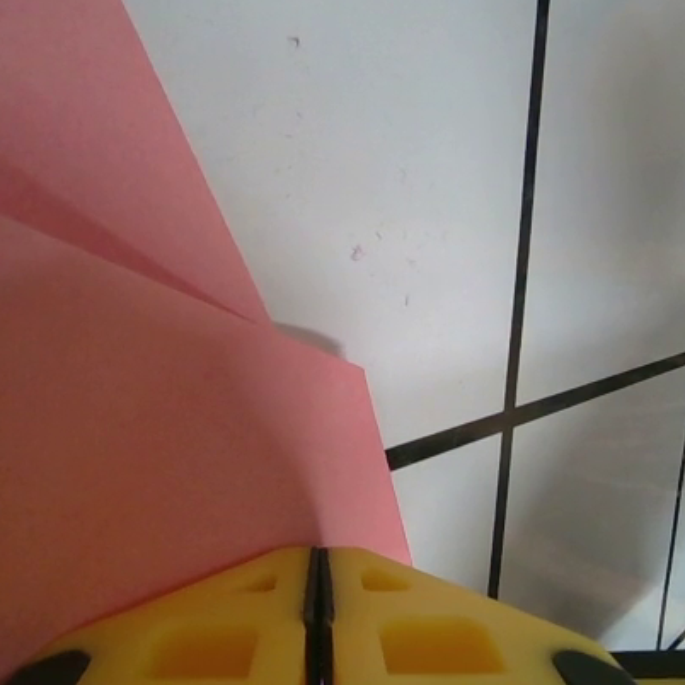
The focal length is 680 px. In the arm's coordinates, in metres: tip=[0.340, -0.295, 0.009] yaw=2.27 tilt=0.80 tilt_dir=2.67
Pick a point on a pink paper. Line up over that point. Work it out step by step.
Pink paper: pixel (24, 431)
Going straight down, the gripper lands at: (306, 569)
Gap right in the image ≈ -0.038 m
Gap up in the image ≈ 0.031 m
Image right, in the arm's axes = (cos(yaw), sin(yaw)) = (cos(2.27), sin(2.27)) = (-0.644, 0.765)
Image up, in the arm's axes = (-sin(yaw), cos(yaw)) = (-0.765, -0.644)
Move = gap right × image right + gap up × image up = -0.038 × (-0.644, 0.765) + 0.031 × (-0.765, -0.644) = (0.001, -0.049) m
New position = tip + move = (0.340, -0.295) + (0.001, -0.049) = (0.341, -0.344) m
Length of the move = √(0.001² + (-0.049)²) = 0.049 m
Lined up before moving (within 0.02 m)? 0.049 ≥ 0.02, so no
